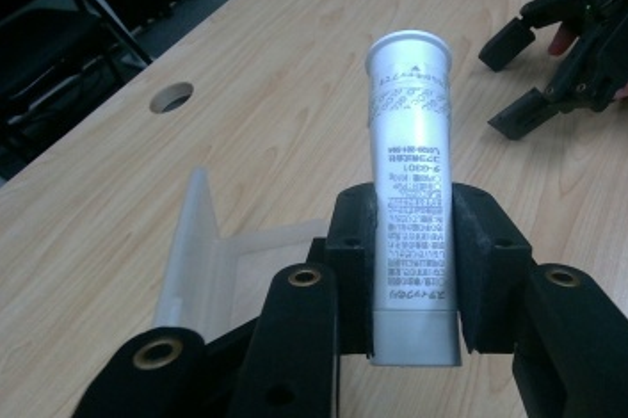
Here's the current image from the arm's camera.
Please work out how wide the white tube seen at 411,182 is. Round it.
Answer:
About 2cm.
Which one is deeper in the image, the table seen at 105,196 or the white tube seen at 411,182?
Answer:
The table.
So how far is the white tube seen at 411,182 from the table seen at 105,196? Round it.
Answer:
About 33cm.
